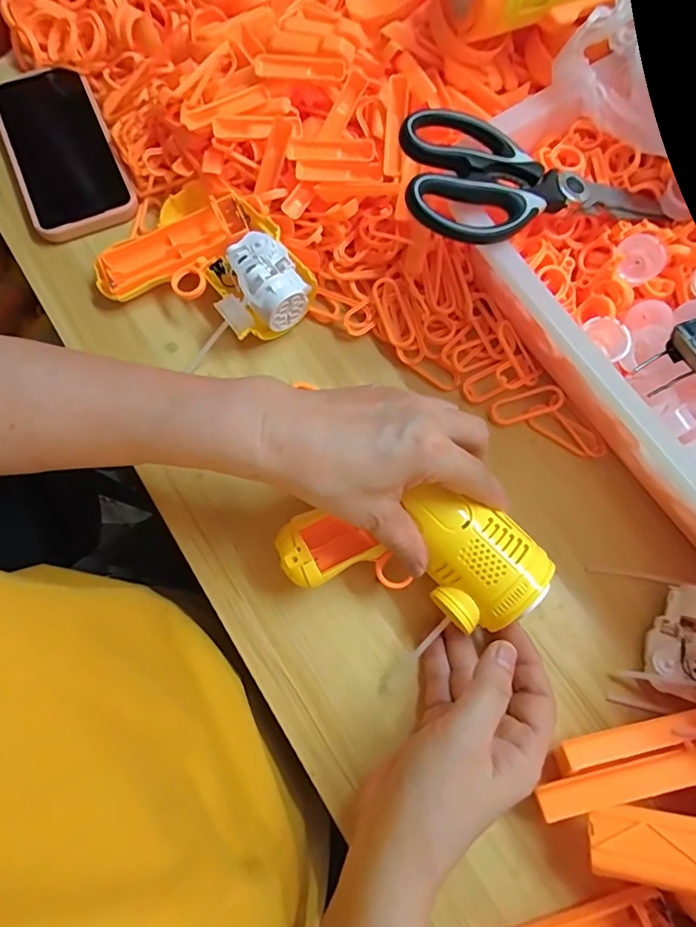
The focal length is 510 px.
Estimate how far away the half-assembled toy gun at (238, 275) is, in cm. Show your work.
Edge pixels: (166, 199), (282, 335)
True size across the view ~ 13.0 cm
Apparent size = sqrt((282 - 166)**2 + (335 - 199)**2) = 179 px
Distance from the camera = focal length * true size / apparent size = 510 * 13.0 / 179 = 37.0 cm
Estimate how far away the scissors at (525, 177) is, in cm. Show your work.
Edge pixels: (425, 109), (668, 220)
True size across the view ~ 16.7 cm
Apparent size = sqrt((668 - 425)**2 + (220 - 109)**2) = 267 px
Distance from the camera = focal length * true size / apparent size = 510 * 16.7 / 267 = 31.9 cm
